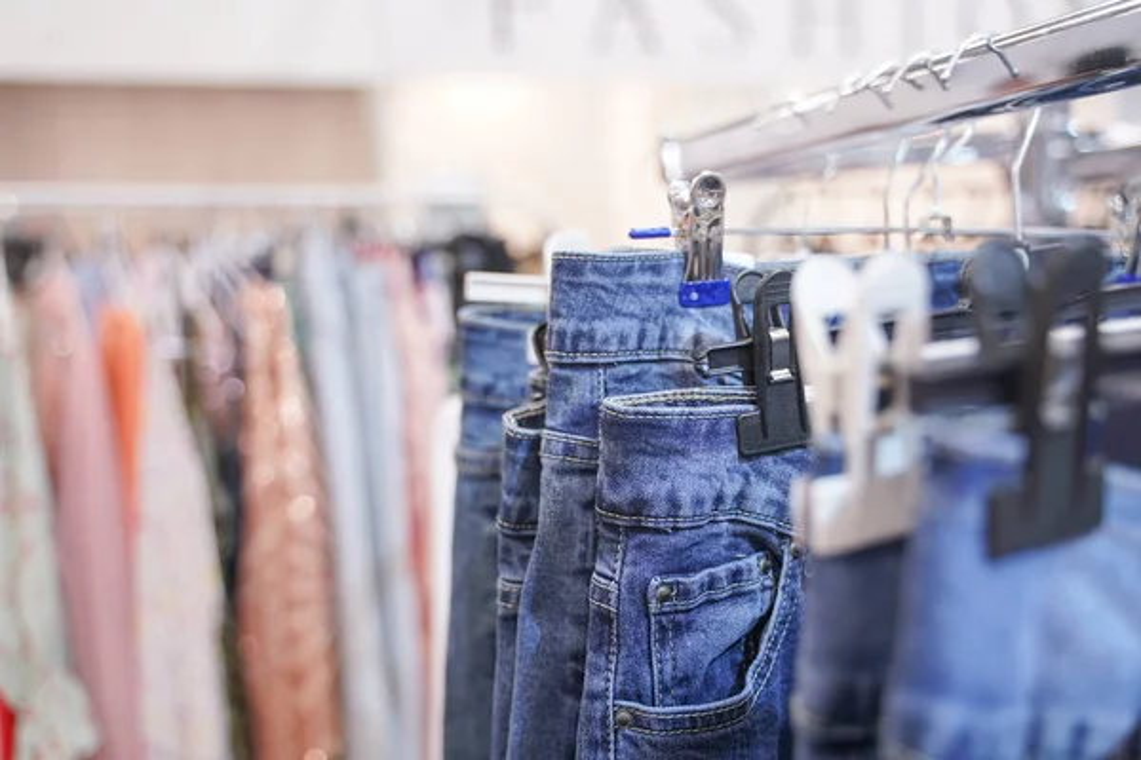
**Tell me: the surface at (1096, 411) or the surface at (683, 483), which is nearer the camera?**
The surface at (1096, 411)

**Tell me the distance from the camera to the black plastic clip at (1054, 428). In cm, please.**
37.4 cm

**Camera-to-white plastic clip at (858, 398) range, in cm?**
37.9 cm

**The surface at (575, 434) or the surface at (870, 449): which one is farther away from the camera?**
The surface at (575, 434)

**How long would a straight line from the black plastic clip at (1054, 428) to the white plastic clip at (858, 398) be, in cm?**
4.9 cm

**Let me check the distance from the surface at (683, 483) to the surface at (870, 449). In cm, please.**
12.3 cm

